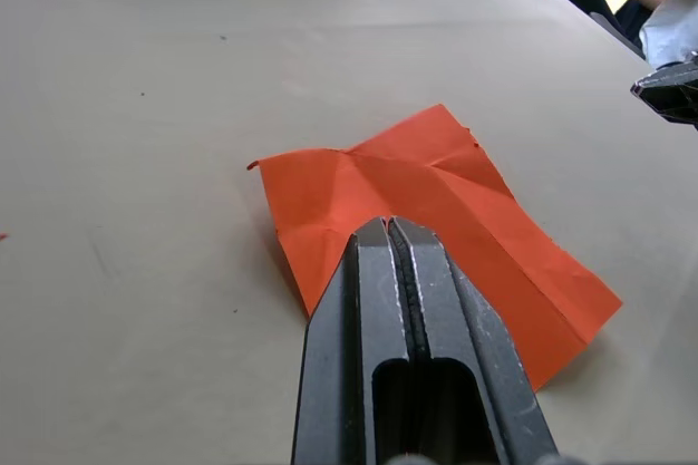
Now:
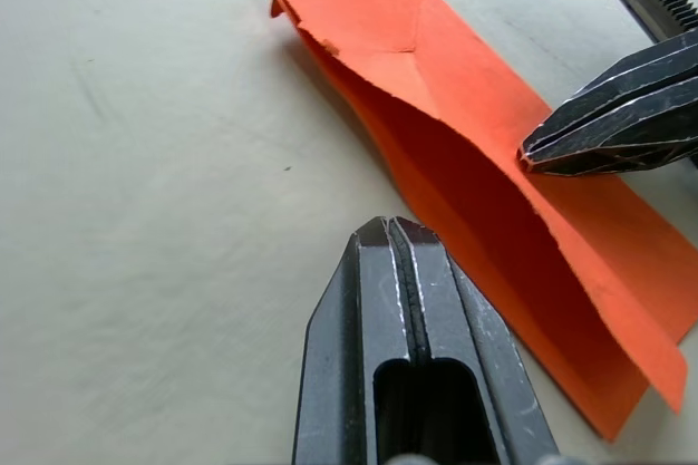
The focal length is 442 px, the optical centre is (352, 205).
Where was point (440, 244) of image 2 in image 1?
on the gripper
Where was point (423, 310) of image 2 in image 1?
on the gripper
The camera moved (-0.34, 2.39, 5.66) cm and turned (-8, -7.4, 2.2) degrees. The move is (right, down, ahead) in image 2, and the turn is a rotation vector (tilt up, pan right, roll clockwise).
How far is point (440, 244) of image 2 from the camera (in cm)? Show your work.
In image 1: it moves with the camera, so can't triangulate
Estimated depth: about 7.6 cm
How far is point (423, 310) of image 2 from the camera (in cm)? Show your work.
In image 1: it moves with the camera, so can't triangulate
Estimated depth: about 6.4 cm
